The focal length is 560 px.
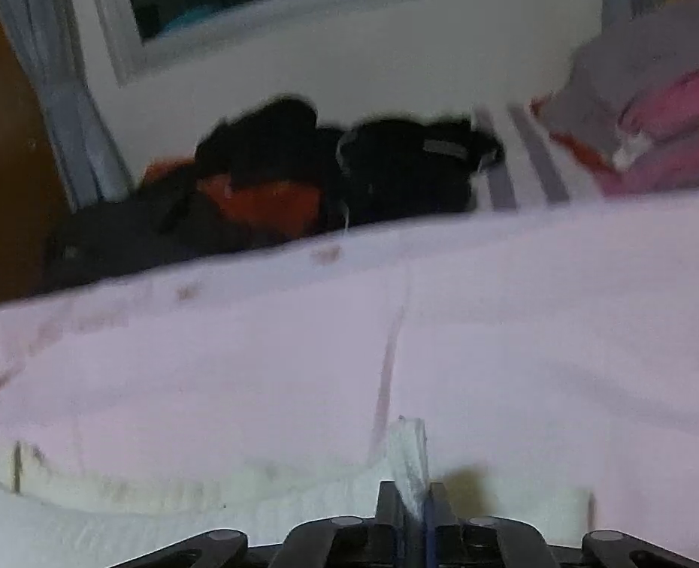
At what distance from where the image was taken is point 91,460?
0.259 m

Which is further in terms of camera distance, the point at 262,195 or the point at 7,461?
the point at 262,195

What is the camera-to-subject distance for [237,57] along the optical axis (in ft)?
5.545

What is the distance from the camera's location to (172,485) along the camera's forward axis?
0.230 metres

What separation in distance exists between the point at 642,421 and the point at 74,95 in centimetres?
195.2

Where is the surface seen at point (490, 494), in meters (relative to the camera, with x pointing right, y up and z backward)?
(0.050, -0.075, -0.186)

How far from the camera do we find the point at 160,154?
6.072 feet

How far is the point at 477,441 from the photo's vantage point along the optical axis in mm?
210

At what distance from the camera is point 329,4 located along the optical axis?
1.607 m

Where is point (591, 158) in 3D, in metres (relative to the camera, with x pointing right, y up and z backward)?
(0.501, 0.278, -1.093)

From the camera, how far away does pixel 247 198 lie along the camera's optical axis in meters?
1.096

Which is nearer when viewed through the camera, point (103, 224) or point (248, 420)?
point (248, 420)

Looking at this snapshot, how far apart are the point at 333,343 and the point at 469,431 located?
0.096 meters

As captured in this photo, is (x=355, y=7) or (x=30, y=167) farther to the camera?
(x=30, y=167)

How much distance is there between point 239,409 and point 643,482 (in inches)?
7.22

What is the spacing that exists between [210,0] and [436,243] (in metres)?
1.687

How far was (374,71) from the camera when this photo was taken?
1667 millimetres

